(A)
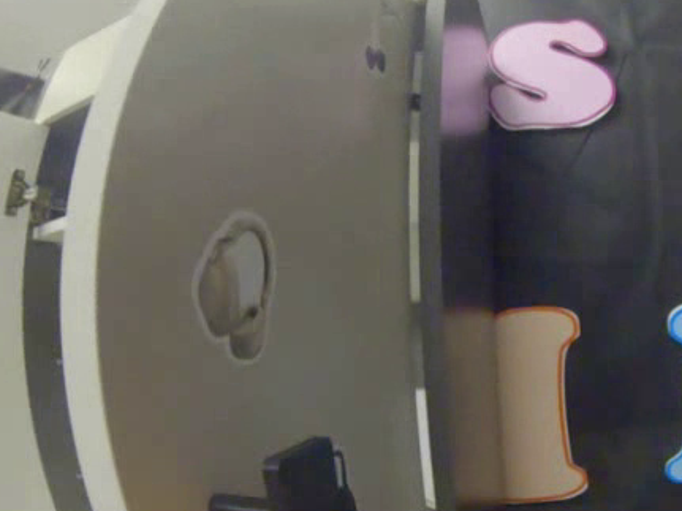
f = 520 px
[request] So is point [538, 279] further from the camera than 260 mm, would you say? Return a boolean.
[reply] true
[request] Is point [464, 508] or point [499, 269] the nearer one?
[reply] point [464, 508]
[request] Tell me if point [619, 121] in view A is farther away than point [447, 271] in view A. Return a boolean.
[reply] true
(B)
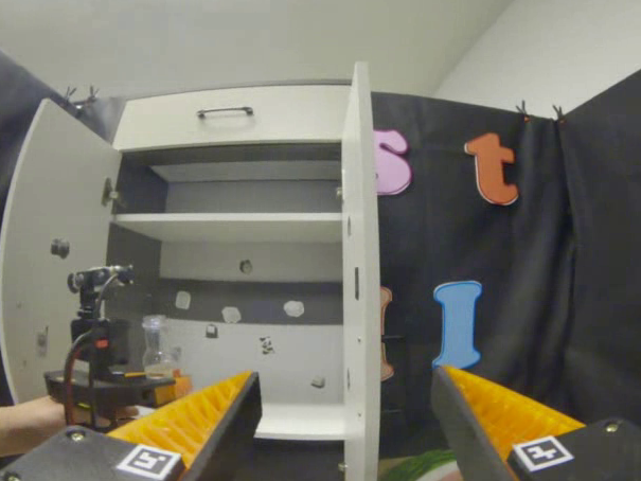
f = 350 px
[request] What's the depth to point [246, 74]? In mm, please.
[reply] 2353
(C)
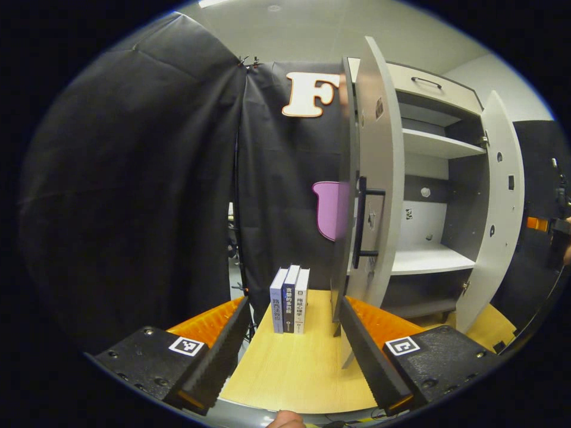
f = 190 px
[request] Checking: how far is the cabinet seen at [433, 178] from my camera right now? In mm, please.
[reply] 626
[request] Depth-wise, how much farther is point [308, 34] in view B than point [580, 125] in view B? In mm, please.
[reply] 1029
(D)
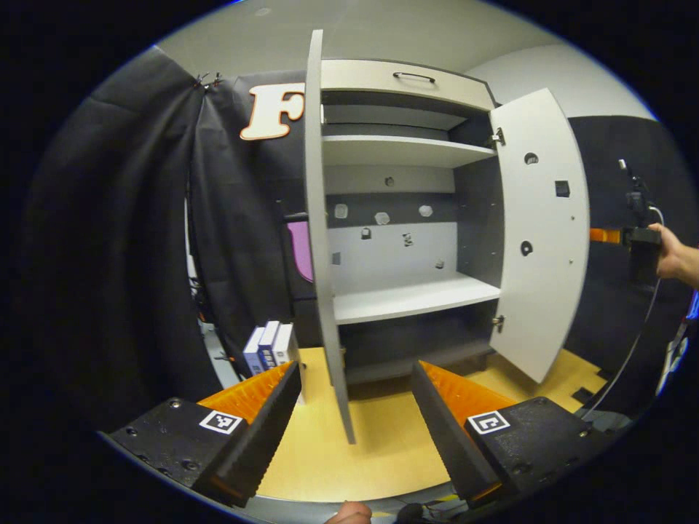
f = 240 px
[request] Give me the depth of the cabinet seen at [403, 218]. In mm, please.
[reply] 764
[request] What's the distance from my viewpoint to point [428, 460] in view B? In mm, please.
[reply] 633
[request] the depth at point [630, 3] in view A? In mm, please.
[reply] 684
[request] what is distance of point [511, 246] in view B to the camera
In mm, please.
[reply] 977
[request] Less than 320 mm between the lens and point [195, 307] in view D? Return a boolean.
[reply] false
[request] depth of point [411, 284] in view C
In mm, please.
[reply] 646
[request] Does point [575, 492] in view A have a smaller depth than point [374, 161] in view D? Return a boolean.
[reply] true
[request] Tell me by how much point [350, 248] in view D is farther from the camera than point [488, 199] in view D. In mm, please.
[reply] 185
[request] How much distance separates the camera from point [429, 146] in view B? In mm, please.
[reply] 1008
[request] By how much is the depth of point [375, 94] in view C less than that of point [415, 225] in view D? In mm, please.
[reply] 547
